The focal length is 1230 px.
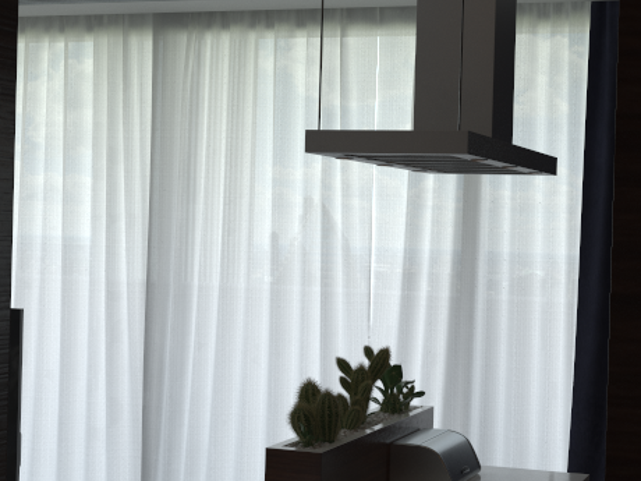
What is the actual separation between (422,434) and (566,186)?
4.54 ft

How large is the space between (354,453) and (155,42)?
269 cm

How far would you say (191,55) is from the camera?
568 centimetres

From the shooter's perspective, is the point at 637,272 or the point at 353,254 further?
the point at 353,254

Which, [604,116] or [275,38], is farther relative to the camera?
[275,38]

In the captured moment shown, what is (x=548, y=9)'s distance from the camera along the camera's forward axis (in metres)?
5.08

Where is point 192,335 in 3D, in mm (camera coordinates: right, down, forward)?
(-578, 435, 5744)

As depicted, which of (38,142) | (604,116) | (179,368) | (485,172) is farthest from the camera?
(38,142)

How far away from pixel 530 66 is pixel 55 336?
2637mm

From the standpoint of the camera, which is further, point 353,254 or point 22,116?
point 22,116

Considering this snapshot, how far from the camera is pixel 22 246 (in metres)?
6.05

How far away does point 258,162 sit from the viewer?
5.58 meters

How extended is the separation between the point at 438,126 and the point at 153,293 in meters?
2.43

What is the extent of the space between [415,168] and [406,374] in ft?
5.35

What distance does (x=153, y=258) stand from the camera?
577 cm

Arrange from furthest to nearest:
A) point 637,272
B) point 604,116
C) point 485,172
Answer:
point 604,116
point 485,172
point 637,272

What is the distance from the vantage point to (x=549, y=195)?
5.03 meters

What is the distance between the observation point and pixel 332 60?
213 inches

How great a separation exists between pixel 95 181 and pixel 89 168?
0.11 m

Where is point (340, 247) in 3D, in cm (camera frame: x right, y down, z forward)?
(9, 3, 544)

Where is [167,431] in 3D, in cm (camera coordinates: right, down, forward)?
(-69, 87, 571)

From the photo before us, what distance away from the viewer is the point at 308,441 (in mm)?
3633

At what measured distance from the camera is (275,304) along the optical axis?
18.0ft
